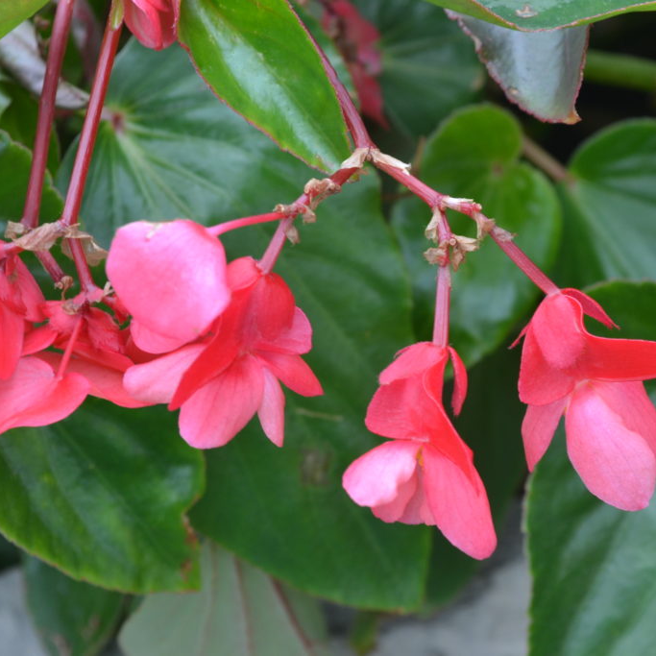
Q: To pick up the overlapping leaf at column 505, row 202, how wide is it across? Tell me briefly.
A: About 32 millimetres, judging by the image.
Q: Along its longest axis, how long is the red petal at column 609, row 452? Tell me briefly.
A: around 17 millimetres
Q: Please tell me the depth of the red petal at column 609, row 452 as seen from the camera. Tell me briefly.
A: Close to 168 millimetres.
